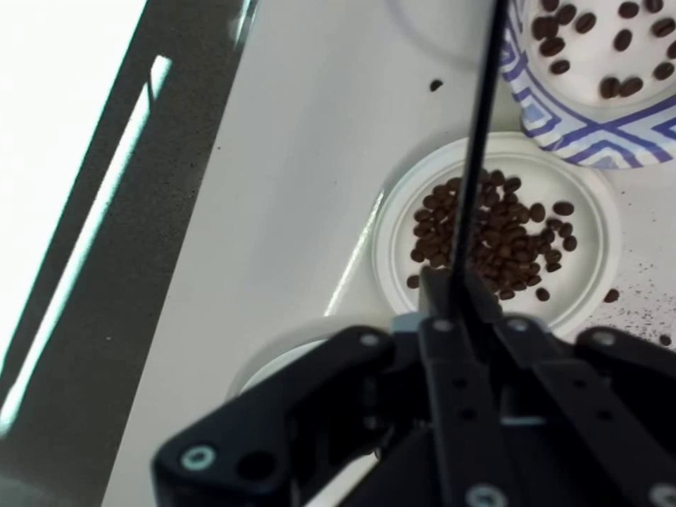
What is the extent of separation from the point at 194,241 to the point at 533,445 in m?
0.296

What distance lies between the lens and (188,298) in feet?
1.215

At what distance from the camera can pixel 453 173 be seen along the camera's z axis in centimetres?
30.9

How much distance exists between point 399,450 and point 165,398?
14.28 inches

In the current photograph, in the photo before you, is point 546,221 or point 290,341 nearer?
point 546,221

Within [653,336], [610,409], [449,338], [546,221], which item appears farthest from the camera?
[653,336]

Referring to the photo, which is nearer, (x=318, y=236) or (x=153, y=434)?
(x=318, y=236)

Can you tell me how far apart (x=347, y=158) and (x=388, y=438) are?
21.6 centimetres

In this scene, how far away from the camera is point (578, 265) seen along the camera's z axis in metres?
0.323

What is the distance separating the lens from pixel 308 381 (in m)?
0.106

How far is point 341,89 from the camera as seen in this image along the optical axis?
29.8 cm

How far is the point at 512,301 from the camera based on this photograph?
0.340 metres

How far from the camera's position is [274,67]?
298 millimetres

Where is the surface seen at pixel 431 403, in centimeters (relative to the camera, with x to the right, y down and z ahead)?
(1.7, 2.7, 9.1)

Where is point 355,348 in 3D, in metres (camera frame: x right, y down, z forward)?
(0.004, 0.021, 0.117)

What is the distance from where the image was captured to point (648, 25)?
266 millimetres

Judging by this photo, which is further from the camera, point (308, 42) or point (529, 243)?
point (529, 243)

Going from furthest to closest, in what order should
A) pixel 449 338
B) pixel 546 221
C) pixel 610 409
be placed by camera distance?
pixel 546 221 → pixel 449 338 → pixel 610 409

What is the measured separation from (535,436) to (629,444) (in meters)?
0.017

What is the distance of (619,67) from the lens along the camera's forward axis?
0.276m

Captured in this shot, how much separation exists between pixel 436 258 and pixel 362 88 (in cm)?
11.4

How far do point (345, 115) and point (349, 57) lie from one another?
0.105ft

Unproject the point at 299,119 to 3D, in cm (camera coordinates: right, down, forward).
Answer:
(-2.3, -8.0, 30.8)
